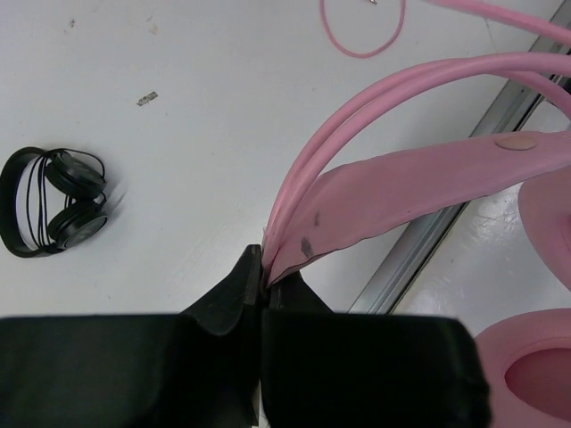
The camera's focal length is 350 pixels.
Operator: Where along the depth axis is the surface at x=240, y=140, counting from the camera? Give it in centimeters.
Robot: From the viewpoint of this photo, the surface at x=240, y=140 is 46.5 centimeters away.
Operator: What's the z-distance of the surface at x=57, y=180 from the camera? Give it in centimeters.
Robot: From the viewpoint of this photo, the surface at x=57, y=180 is 42.1 centimeters away.
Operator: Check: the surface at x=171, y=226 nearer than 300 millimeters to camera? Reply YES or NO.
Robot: NO
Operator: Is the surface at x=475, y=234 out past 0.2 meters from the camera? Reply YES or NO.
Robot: YES
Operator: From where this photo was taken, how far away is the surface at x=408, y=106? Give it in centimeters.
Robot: The distance from the camera to the surface at x=408, y=106 is 43.9 centimeters.
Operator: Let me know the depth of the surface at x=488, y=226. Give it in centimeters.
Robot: Seen from the camera, the surface at x=488, y=226 lies at a depth of 41.7 centimeters.
